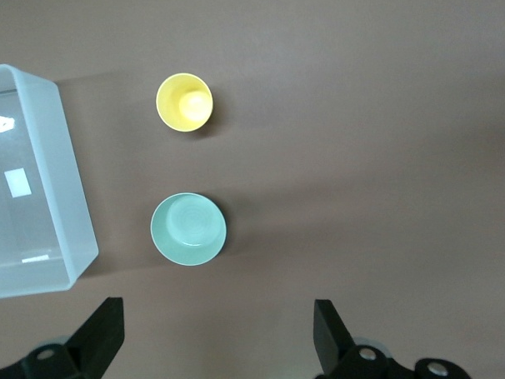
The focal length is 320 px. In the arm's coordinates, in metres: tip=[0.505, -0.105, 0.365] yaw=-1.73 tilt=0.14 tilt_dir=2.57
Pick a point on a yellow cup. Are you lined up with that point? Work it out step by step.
Yellow cup: pixel (183, 100)
Going straight down, the gripper lands at: (247, 171)
Error right in the picture ≈ -0.097 m
Error up in the picture ≈ 0.114 m
Picture right, in the arm's axes = (cos(yaw), sin(yaw)) = (cos(-1.73), sin(-1.73)) = (-0.159, -0.987)
Picture up, in the arm's axes = (-sin(yaw), cos(yaw)) = (0.987, -0.159)
Move = error right * picture right + error up * picture up = -0.097 * (-0.159, -0.987) + 0.114 * (0.987, -0.159) = (0.128, 0.078) m
Goal = tip + move = (0.505, -0.105) + (0.128, 0.078) = (0.633, -0.027) m
Length of the move = sqrt(0.128^2 + 0.078^2) = 0.150 m
Lined up (within 0.02 m)? 0.150 >= 0.02, so no
